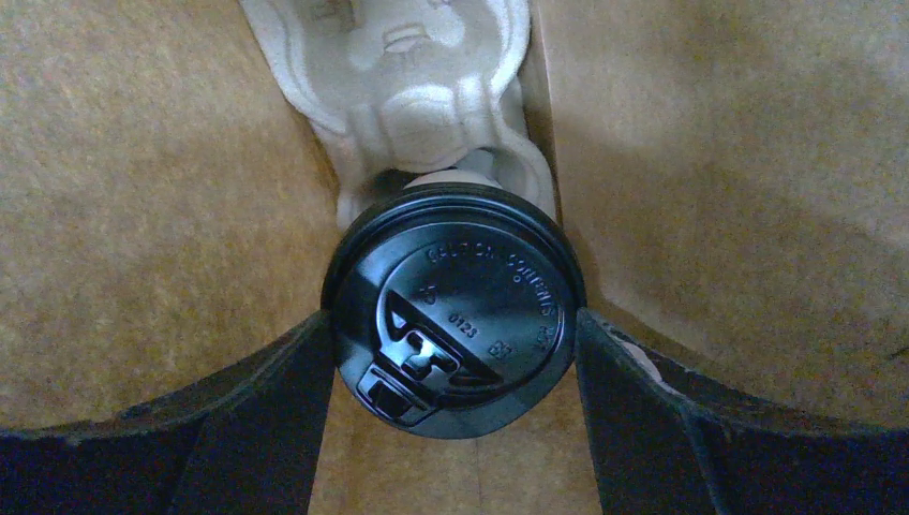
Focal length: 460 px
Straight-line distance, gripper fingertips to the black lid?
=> 1.1 cm.
